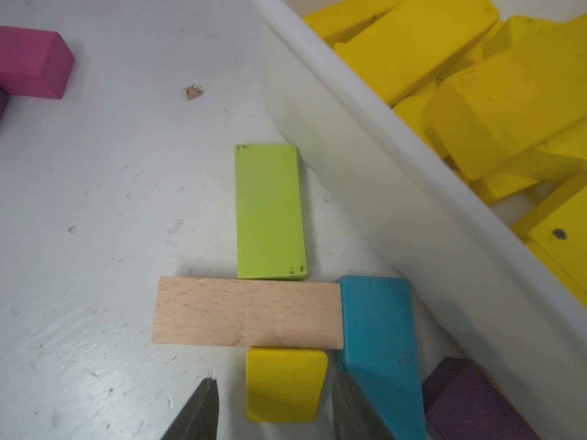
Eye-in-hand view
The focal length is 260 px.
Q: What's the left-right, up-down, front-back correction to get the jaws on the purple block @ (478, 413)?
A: right 7.3 centimeters, then down 0.3 centimeters, then back 0.5 centimeters
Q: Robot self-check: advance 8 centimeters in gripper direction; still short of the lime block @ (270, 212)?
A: no
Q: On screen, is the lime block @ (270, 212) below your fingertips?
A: no
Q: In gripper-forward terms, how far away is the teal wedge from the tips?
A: roughly 1.0 centimeters
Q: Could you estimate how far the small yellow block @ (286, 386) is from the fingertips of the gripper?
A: roughly 0.7 centimeters
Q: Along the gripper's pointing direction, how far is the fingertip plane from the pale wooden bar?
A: roughly 1.5 centimeters
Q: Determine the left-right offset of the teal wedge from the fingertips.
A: right 4.0 centimeters
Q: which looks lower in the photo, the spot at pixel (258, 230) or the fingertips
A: the fingertips
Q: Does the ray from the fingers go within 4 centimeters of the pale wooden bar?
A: yes
